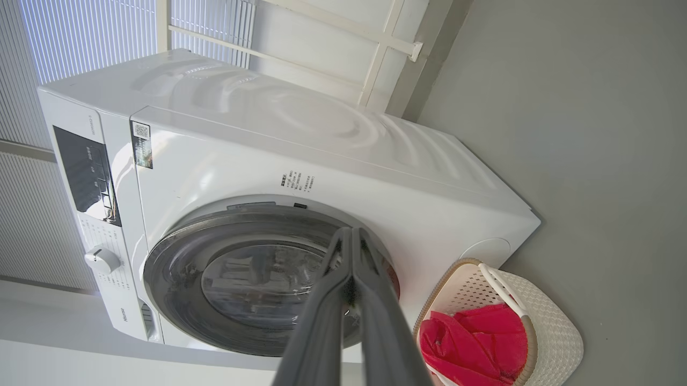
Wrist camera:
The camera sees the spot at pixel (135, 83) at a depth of 44.5 cm.
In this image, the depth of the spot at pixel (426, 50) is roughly 107.4 cm.
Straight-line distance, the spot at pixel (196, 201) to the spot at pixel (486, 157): 72.5 cm.
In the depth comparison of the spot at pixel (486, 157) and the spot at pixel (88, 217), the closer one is the spot at pixel (88, 217).
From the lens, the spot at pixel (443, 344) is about 50.6 cm away.
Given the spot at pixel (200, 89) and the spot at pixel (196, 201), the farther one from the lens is the spot at pixel (200, 89).
